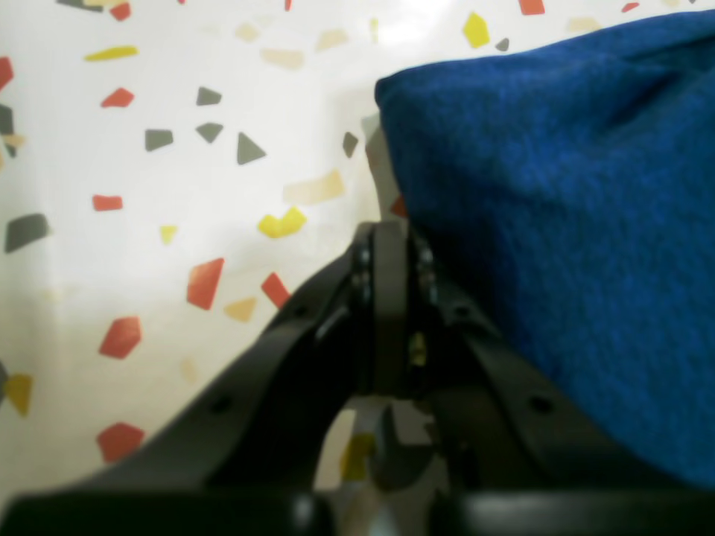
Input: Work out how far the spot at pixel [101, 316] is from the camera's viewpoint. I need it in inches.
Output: 4
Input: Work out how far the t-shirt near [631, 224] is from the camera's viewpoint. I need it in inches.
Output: 4
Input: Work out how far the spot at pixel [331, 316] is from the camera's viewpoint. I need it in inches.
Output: 3
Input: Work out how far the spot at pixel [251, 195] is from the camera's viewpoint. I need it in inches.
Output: 5
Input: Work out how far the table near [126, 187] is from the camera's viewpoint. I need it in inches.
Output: 4
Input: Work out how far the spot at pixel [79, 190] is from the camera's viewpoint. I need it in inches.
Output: 4
